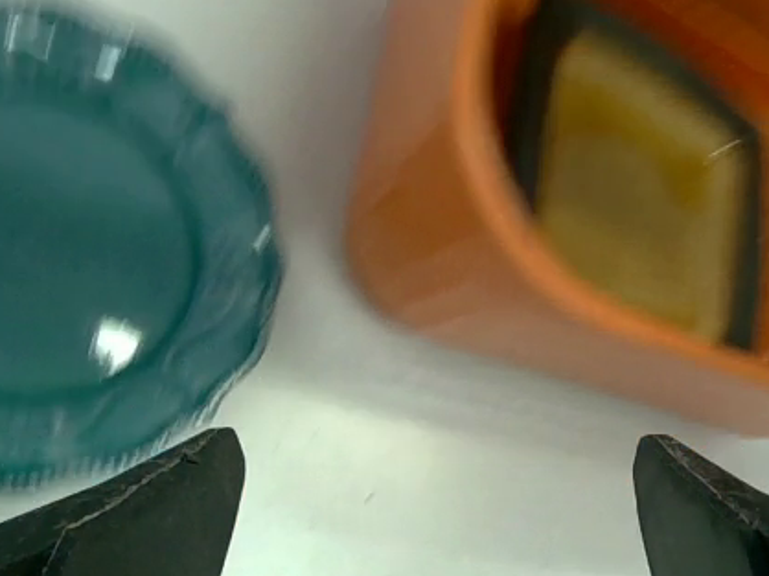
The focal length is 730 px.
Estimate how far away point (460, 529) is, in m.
0.39
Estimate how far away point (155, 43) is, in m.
0.34
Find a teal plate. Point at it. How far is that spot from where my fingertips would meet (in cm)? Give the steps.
Where the fingertips would meet: pixel (434, 449), depth ≈ 14.9 cm
Teal plate: pixel (83, 267), depth ≈ 31.0 cm
Forward = object depth - fingertip depth = 31.0 - 14.9 = 16.1 cm
Right of the fingertips ≈ -15.8 cm
Down from the fingertips ≈ -6.0 cm
Total distance = √(forward² + right² + down²) = √(16.1² + (-15.8)² + (-6.0)²) = 23.3 cm
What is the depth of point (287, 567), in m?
0.34
